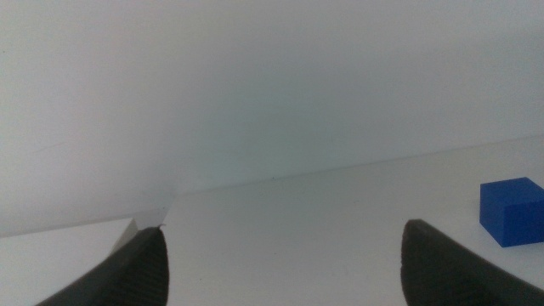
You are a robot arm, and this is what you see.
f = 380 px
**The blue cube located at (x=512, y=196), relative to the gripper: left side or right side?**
Right

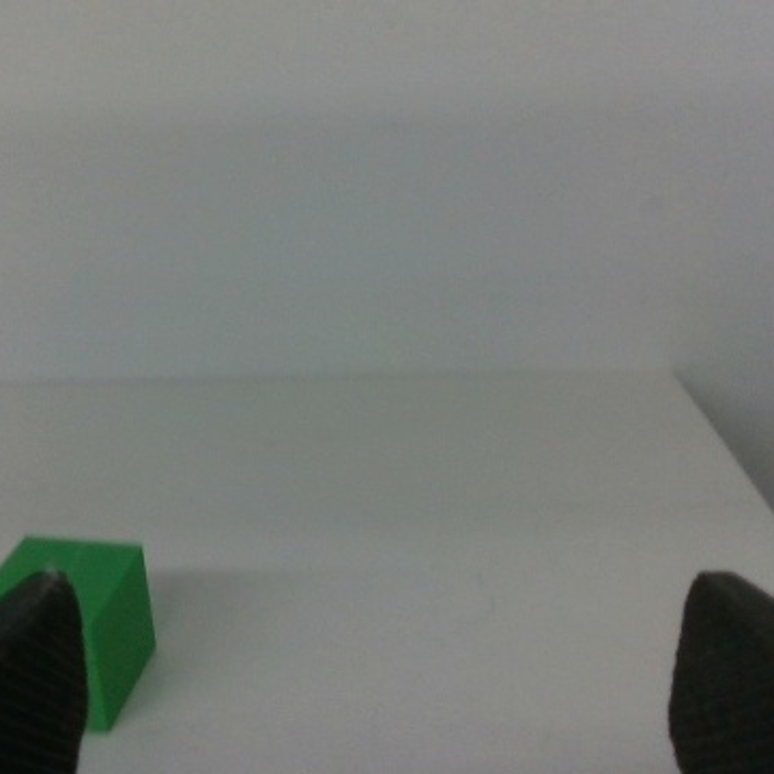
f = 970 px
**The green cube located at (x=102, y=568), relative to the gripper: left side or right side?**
Left

